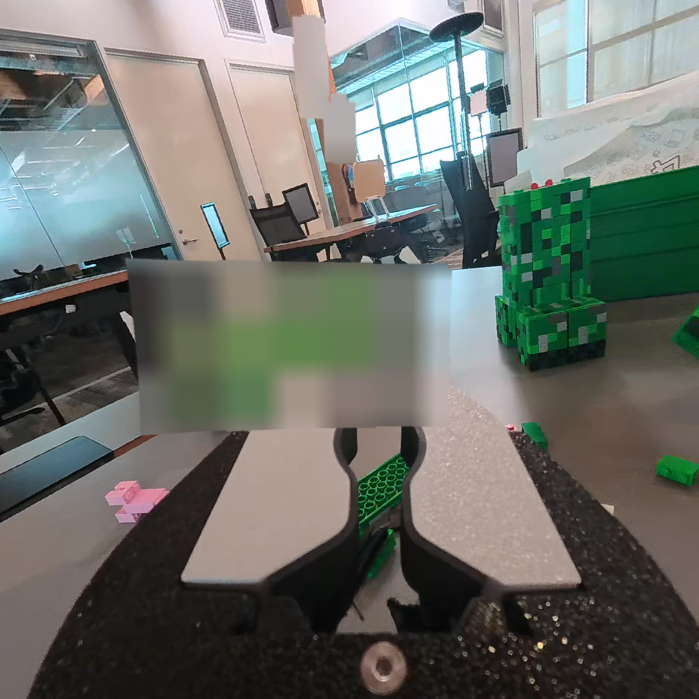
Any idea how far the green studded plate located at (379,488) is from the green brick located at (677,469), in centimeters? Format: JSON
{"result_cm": 16.0}
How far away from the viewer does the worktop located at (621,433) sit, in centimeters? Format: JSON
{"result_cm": 23.4}
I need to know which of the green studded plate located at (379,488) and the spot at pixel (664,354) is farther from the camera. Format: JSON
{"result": "spot at pixel (664,354)"}
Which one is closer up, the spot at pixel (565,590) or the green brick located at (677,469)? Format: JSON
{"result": "spot at pixel (565,590)"}
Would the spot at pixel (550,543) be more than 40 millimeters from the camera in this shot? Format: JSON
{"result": true}
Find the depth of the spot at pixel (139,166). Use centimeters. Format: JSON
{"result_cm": 383.9}
